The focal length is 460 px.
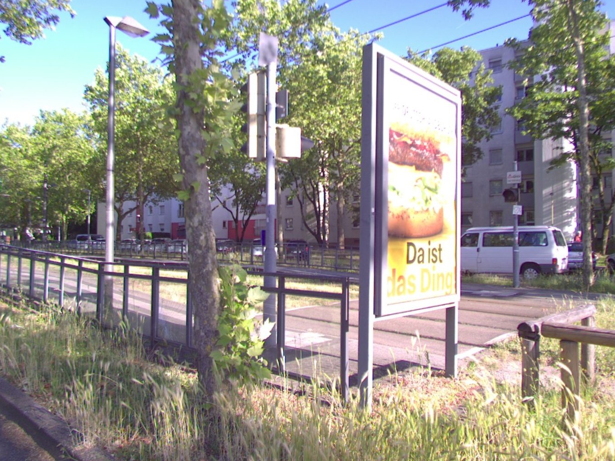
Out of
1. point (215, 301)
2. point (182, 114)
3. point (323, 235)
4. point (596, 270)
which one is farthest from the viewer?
point (323, 235)

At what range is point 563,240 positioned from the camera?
611 inches

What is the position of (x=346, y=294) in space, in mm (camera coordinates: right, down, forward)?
(967, 1560, 11555)

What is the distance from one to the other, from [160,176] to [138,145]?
4.93m

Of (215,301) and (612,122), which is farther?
(612,122)

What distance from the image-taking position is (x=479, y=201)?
141 ft

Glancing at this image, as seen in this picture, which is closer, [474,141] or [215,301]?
[215,301]

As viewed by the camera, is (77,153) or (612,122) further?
(77,153)

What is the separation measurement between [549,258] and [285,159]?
42.5 ft

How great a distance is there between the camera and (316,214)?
42.5 metres

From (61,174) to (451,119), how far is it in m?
42.5

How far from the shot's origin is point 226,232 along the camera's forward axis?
6264 centimetres

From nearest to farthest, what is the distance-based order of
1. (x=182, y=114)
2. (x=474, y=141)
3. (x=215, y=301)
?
(x=182, y=114) < (x=215, y=301) < (x=474, y=141)

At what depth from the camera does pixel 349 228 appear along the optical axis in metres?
51.3

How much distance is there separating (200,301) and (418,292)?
19.8ft

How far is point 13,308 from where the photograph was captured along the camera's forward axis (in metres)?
8.16

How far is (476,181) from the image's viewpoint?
1703 inches

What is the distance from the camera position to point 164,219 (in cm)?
7084

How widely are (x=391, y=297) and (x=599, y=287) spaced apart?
5.54 meters

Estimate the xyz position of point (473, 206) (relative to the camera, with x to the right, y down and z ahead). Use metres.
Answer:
(15.56, -2.20, 43.34)

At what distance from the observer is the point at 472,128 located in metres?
32.8

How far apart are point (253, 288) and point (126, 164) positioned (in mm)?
26166

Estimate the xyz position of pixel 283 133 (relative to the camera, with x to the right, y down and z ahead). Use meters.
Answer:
(-0.31, -1.19, 5.84)
